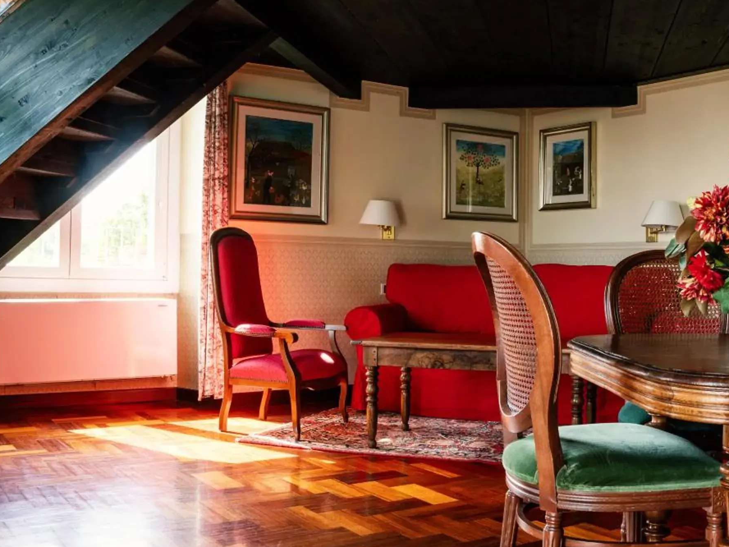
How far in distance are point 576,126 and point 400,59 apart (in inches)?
64.1

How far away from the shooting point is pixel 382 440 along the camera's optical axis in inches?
180

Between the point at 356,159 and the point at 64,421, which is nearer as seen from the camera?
the point at 64,421

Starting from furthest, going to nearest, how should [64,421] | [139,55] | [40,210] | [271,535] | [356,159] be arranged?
[356,159] → [64,421] → [40,210] → [139,55] → [271,535]

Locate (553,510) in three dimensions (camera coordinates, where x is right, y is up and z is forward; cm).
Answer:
(43, -54, 185)

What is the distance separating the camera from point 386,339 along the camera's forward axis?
4406mm

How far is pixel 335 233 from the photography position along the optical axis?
6.23m

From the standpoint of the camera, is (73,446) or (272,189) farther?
(272,189)

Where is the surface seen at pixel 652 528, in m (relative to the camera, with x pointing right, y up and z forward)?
(0.84, -0.74, 2.35)

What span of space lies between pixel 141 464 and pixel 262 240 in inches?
89.0

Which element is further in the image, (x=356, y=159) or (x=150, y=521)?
(x=356, y=159)

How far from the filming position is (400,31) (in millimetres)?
5166

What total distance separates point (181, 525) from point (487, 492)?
1.23 m

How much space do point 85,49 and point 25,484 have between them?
6.07 ft

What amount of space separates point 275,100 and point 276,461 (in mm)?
2863

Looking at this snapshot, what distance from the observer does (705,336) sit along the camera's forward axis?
2.46 meters

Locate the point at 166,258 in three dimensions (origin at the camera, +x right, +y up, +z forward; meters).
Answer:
(-1.39, 0.10, 6.05)

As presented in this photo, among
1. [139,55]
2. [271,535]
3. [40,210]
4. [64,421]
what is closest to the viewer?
[271,535]

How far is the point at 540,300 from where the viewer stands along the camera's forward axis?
1.77 meters

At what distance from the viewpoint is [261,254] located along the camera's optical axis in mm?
5957

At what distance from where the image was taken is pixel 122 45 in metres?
3.61

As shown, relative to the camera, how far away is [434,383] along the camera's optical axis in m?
5.27

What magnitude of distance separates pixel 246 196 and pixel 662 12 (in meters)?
3.00
